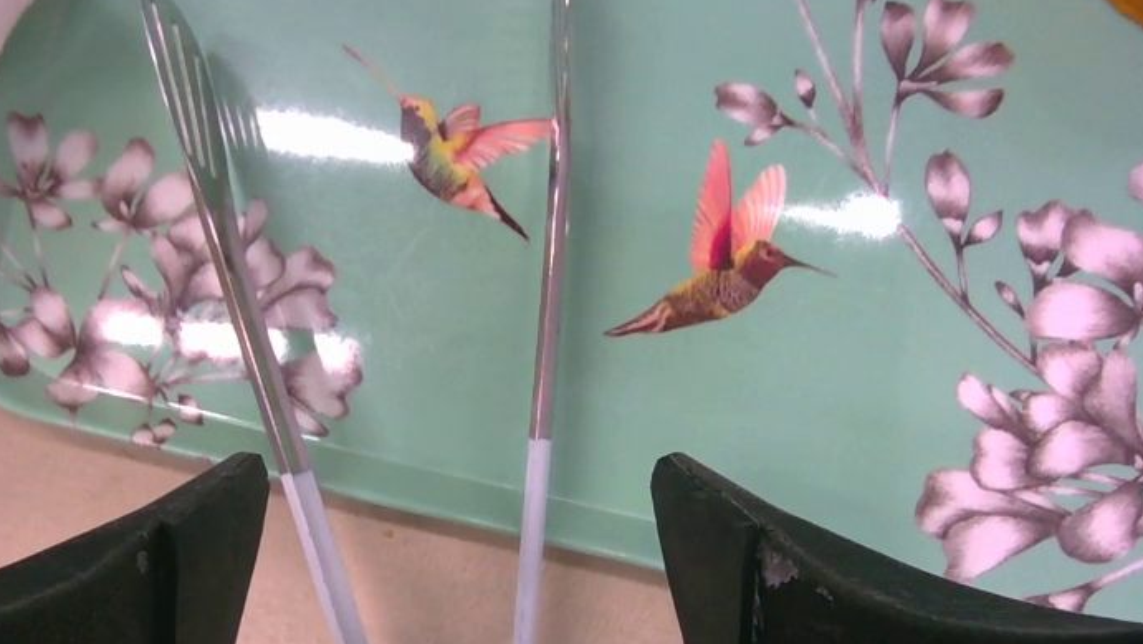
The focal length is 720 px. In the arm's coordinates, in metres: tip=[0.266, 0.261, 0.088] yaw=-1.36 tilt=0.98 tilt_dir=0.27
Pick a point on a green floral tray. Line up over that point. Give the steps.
Green floral tray: at (879, 136)
Going straight down, the gripper lands at: (484, 465)
Error right in the picture ≈ 0.121 m
Error up in the picture ≈ 0.098 m
Picture right, in the arm's axes = (cos(yaw), sin(yaw)) = (cos(-1.36), sin(-1.36)) = (0.209, -0.978)
Picture up, in the arm's axes = (-sin(yaw), cos(yaw)) = (0.978, 0.209)
Move = error right * picture right + error up * picture up = 0.121 * (0.209, -0.978) + 0.098 * (0.978, 0.209) = (0.121, -0.098) m
New position = tip + move = (0.266, 0.261) + (0.121, -0.098) = (0.387, 0.163) m
Distance to move = sqrt(0.121^2 + (-0.098)^2) = 0.156 m
Already lined up (within 0.02 m)? 0.156 >= 0.02, so no
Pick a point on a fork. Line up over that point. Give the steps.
Fork: at (177, 57)
Going straight down, the gripper lands at: (484, 465)
Error right in the picture ≈ -0.096 m
Error up in the picture ≈ 0.130 m
Picture right, in the arm's axes = (cos(yaw), sin(yaw)) = (cos(-1.36), sin(-1.36)) = (0.209, -0.978)
Picture up, in the arm's axes = (-sin(yaw), cos(yaw)) = (0.978, 0.209)
Move = error right * picture right + error up * picture up = -0.096 * (0.209, -0.978) + 0.130 * (0.978, 0.209) = (0.107, 0.121) m
New position = tip + move = (0.266, 0.261) + (0.107, 0.121) = (0.373, 0.382) m
Distance to move = sqrt(0.107^2 + 0.121^2) = 0.162 m
Already lined up (within 0.02 m)? 0.162 >= 0.02, so no
